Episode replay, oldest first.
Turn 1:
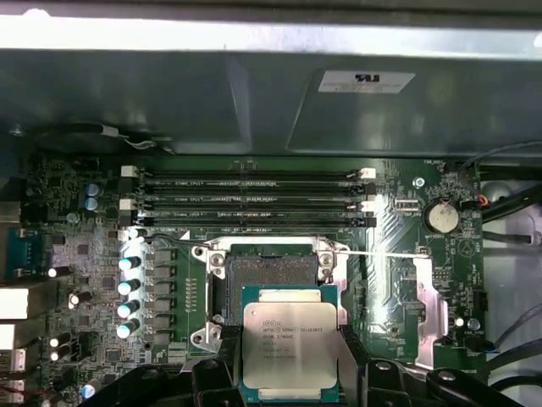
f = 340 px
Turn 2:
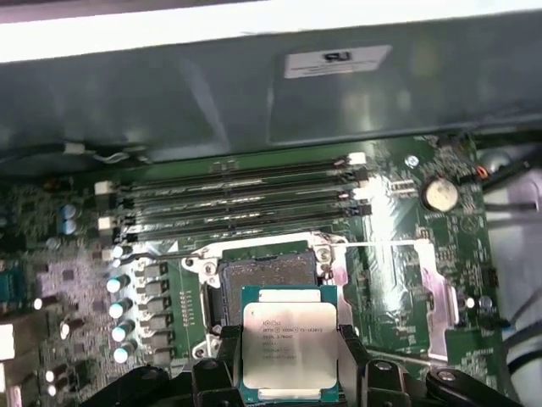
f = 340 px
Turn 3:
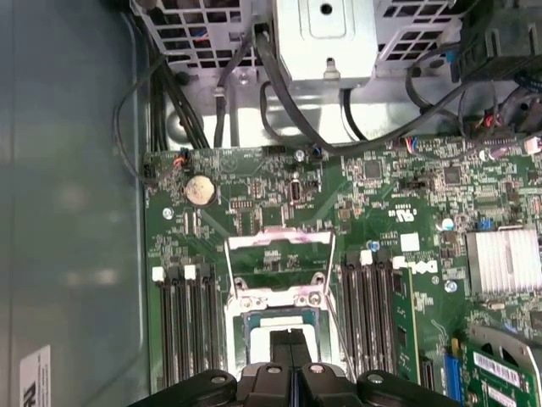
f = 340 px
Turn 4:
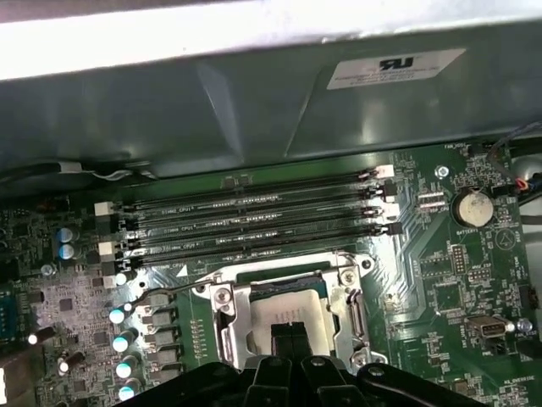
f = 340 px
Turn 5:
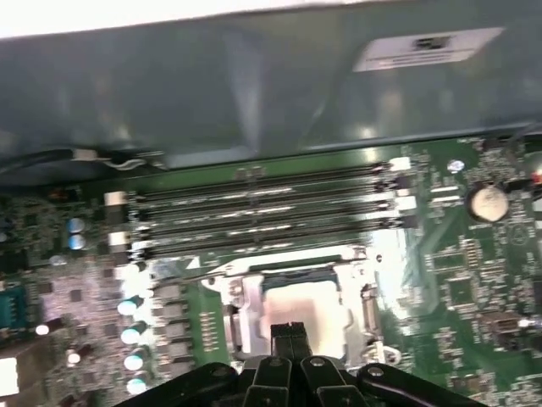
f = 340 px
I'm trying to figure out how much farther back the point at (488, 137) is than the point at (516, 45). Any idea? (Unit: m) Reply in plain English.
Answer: My estimate is 0.109 meters.
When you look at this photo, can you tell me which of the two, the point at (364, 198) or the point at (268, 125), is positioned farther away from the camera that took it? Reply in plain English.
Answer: The point at (364, 198) is the more distant one.
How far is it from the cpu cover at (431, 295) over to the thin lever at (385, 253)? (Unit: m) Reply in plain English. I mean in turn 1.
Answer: About 0.055 meters apart.
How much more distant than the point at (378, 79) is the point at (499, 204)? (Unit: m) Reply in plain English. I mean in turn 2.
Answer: 0.110 meters farther.
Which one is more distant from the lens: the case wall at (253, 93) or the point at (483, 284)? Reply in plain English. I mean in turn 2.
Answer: That would be the point at (483, 284).
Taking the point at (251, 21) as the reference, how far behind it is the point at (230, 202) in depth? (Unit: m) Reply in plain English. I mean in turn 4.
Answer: My estimate is 0.146 meters.
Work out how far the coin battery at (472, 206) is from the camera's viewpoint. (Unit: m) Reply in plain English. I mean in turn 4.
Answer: Estimated at 0.189 meters.
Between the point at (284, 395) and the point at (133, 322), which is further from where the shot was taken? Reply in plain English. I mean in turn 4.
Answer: That would be the point at (133, 322).
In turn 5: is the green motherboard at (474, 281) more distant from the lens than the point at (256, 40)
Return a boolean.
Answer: True
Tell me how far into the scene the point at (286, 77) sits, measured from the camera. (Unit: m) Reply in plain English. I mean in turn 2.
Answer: Close to 0.109 meters.
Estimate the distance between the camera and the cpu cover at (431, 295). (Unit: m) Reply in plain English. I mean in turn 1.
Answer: Maybe 0.170 meters.
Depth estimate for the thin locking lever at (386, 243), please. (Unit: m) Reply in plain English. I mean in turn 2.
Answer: It's 0.211 meters away.
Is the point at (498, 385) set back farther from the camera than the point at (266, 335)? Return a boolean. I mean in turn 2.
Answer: True
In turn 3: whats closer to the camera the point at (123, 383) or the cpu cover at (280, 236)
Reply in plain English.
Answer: the point at (123, 383)
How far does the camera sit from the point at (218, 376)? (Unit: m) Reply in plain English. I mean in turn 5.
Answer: I'd say 0.100 meters.
